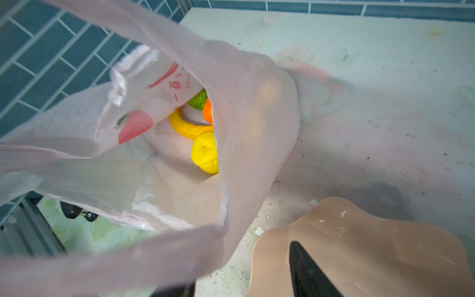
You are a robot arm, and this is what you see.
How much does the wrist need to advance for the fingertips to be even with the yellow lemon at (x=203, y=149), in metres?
Roughly 0.184 metres.
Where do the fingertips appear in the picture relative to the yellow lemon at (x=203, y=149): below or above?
Below.
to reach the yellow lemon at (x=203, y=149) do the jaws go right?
no
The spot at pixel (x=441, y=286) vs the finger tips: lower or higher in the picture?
Lower.
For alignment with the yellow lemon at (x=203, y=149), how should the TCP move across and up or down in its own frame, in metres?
0.059 metres to the left, 0.029 metres down.
